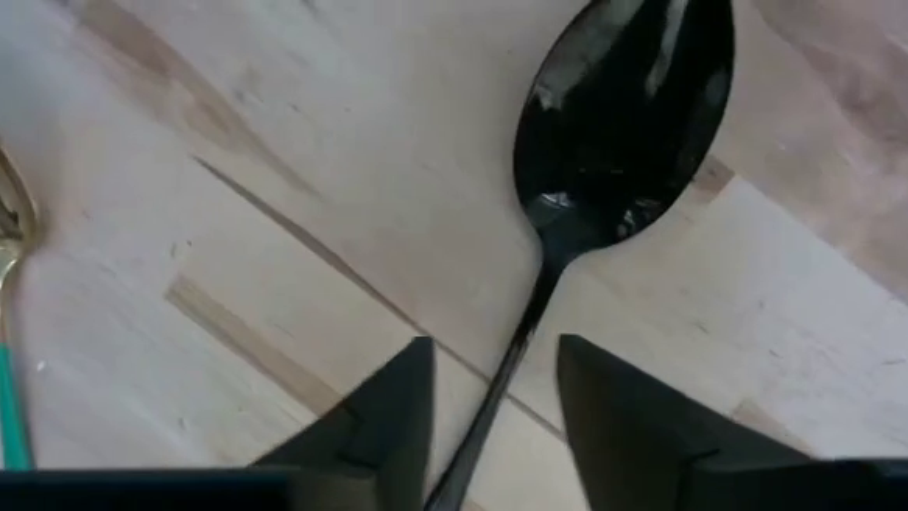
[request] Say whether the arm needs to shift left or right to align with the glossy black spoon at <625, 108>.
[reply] Right.
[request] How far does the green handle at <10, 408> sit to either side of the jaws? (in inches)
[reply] Left 6.5 inches.
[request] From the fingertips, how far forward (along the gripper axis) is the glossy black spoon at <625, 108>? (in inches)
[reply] 1.0 inches.
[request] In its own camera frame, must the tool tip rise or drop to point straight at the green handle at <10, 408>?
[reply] Down.
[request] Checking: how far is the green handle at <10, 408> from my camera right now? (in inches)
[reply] 6.9 inches.
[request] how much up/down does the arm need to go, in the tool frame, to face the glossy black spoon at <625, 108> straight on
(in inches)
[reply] Up 2.0 inches.
